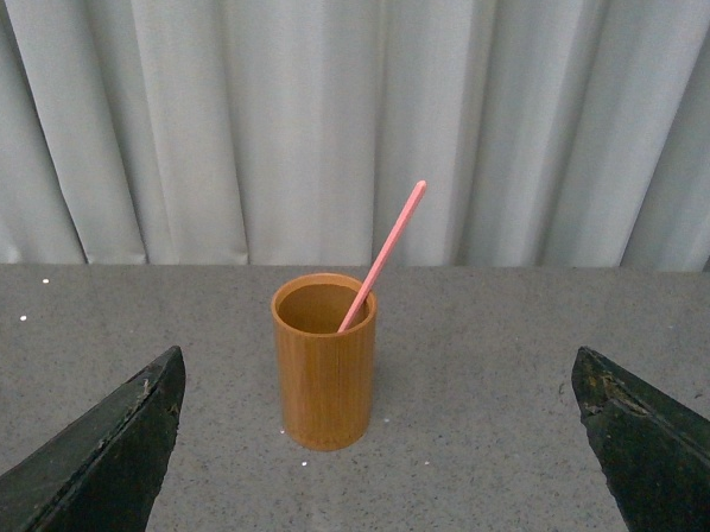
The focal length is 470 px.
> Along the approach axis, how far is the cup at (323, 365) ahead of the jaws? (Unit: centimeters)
18.5cm.
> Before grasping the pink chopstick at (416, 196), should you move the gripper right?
yes
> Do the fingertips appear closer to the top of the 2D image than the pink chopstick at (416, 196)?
No.
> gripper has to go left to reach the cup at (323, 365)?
yes
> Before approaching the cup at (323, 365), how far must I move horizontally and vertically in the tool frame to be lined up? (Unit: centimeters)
It's 1.4cm to the left and 17.7cm down in the gripper's frame.
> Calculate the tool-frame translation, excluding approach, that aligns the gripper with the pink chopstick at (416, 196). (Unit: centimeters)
Shift 5.6cm to the right and 7.3cm down.
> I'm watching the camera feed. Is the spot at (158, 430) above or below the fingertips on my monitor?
In the photo, the spot at (158, 430) is below the fingertips.
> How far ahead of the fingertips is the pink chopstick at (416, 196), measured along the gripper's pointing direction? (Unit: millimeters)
The pink chopstick at (416, 196): 256mm.
